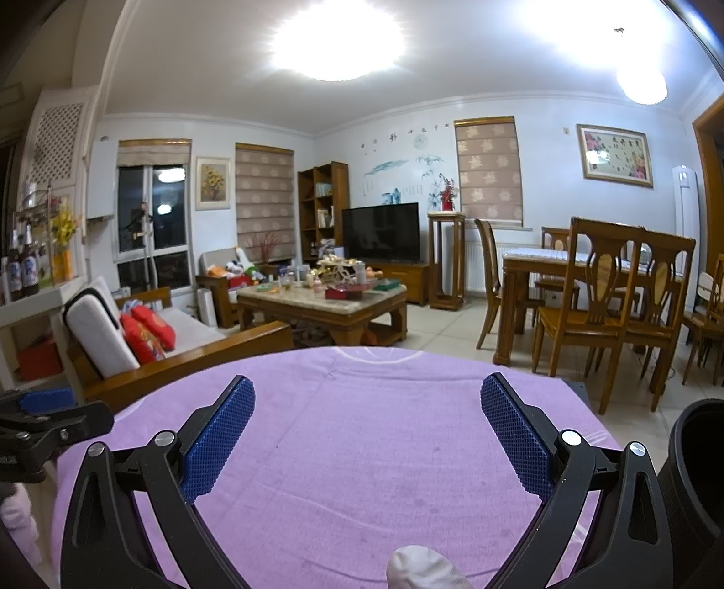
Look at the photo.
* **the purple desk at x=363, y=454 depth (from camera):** 23 cm.
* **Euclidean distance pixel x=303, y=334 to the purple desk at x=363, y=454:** 209 cm.
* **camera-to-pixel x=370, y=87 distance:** 289 cm.
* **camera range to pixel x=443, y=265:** 343 cm.
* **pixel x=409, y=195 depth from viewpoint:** 374 cm.
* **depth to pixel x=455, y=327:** 261 cm.
